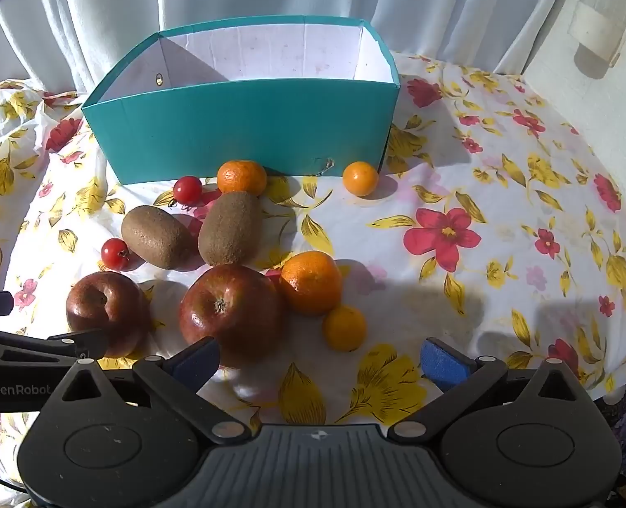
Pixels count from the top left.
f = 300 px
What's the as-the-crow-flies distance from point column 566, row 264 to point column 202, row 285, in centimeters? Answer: 36.0 centimeters
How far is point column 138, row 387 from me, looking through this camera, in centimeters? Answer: 7.3 centimeters
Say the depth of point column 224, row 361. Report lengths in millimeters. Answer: 172 millimeters
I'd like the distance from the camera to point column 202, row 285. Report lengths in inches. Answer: 7.0 inches
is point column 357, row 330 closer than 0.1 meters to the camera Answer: No
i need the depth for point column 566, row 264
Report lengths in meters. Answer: 0.259 meters
